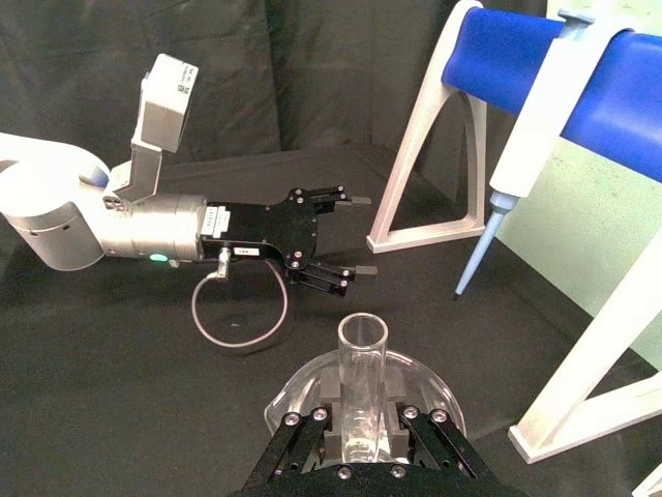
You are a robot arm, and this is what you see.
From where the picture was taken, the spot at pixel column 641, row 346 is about 65.2 cm away.
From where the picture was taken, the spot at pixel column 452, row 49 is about 39.9 cm away.
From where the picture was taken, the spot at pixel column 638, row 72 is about 23.7 cm away.
